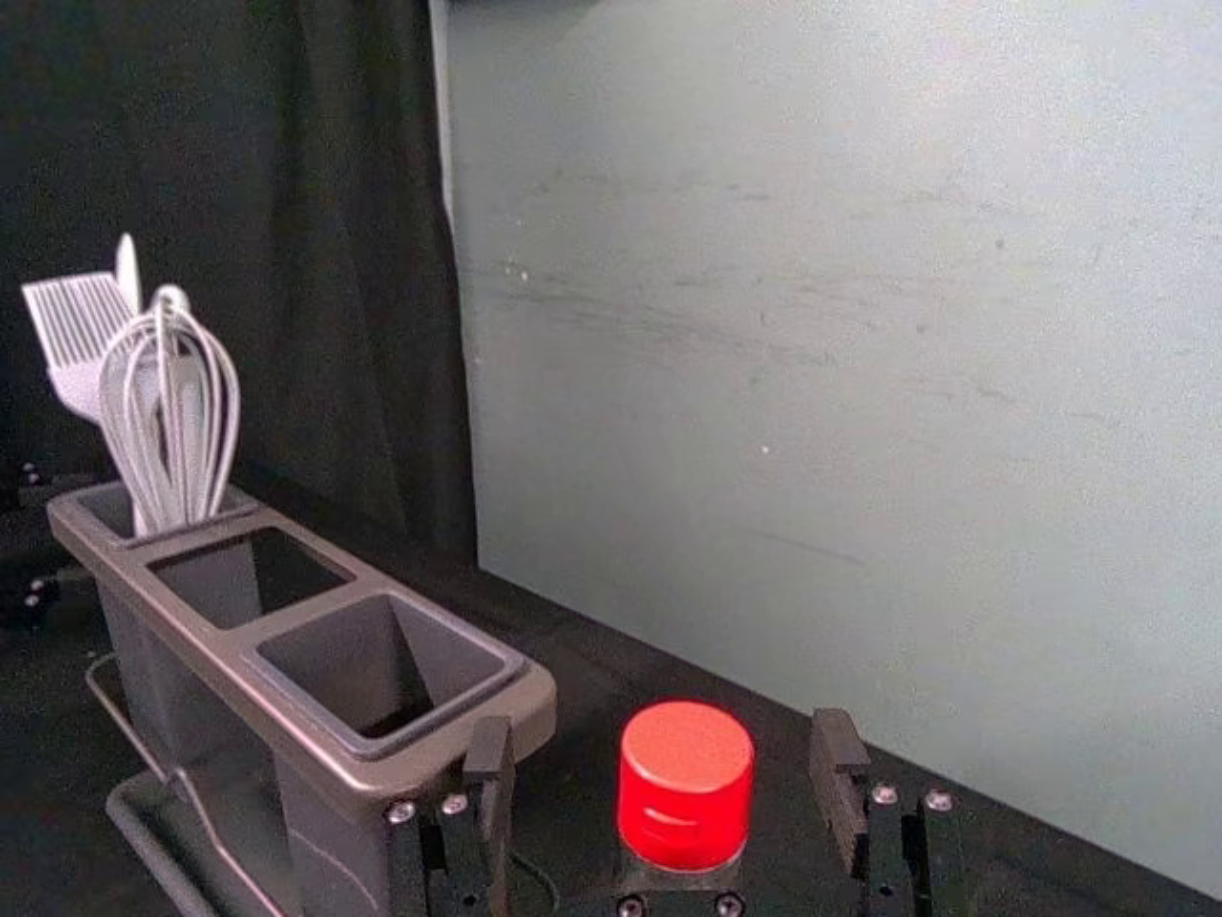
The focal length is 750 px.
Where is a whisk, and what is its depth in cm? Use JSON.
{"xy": [182, 430], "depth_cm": 28.0}
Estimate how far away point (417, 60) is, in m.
0.829
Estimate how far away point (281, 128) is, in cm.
79.6
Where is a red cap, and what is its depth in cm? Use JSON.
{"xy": [686, 765], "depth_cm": 16.0}
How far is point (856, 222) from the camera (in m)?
0.627
